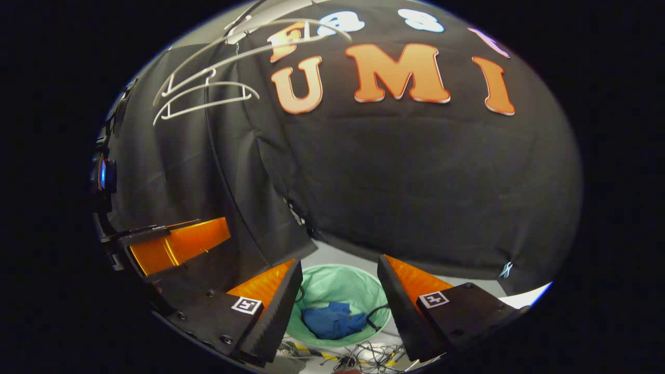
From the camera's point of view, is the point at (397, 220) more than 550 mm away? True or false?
True
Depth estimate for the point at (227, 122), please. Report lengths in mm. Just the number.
769
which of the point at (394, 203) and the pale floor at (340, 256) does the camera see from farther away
pale floor at (340, 256)
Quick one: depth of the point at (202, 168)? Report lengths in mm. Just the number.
709
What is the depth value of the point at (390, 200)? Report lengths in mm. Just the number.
808
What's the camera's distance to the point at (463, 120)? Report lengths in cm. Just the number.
40.9
